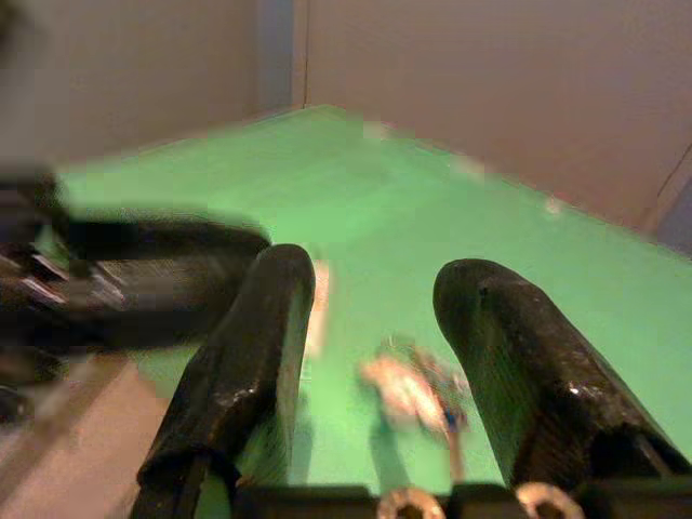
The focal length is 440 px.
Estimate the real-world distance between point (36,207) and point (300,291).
Roughly 8.0 cm.
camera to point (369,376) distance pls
Roughly 25.7 cm.
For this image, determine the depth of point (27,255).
That's 10.6 cm.
